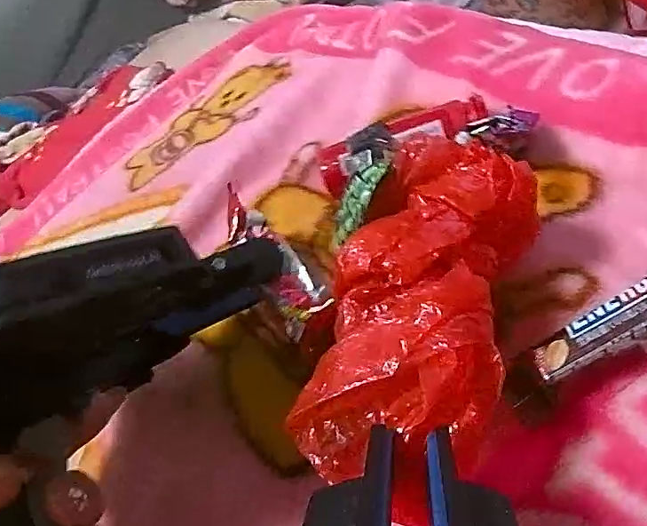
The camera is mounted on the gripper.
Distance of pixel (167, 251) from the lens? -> Around 16.9 cm.
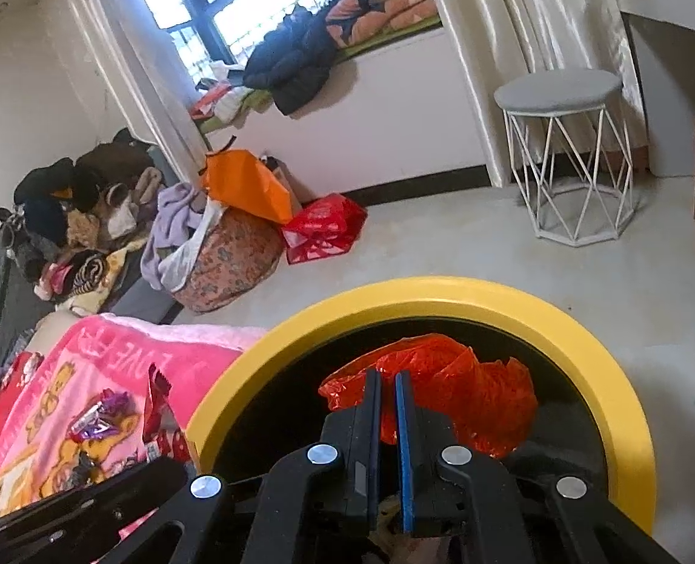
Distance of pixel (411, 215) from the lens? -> Around 144.5 cm.
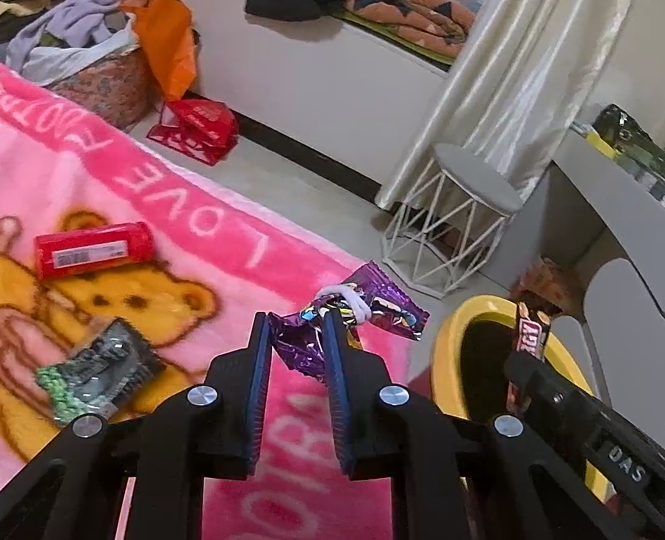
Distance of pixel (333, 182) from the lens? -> Around 159.3 cm.
